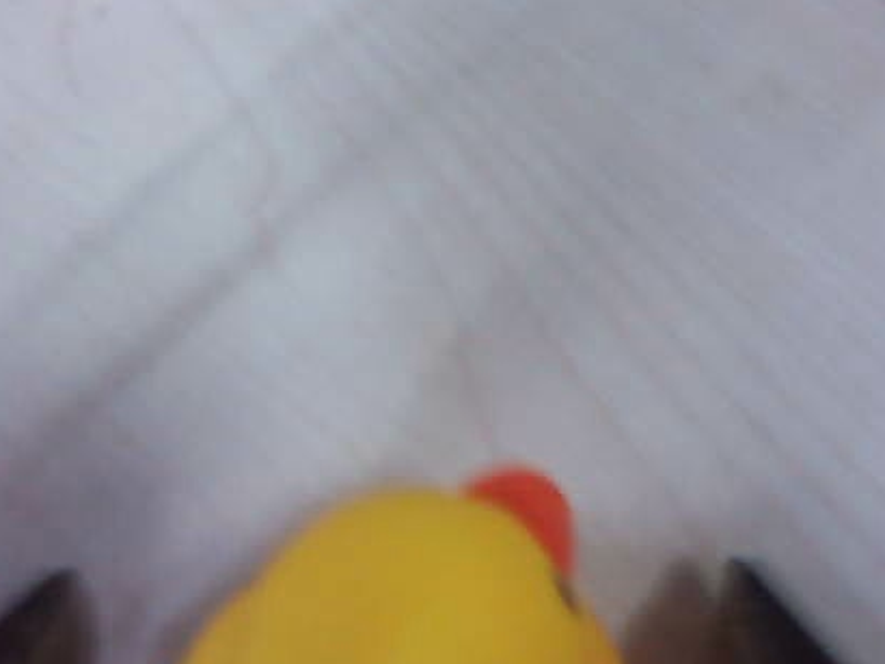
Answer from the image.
I need the distance from the fingertips to the duck at [419, 598]. Answer in centimetres. Number only. 1.8
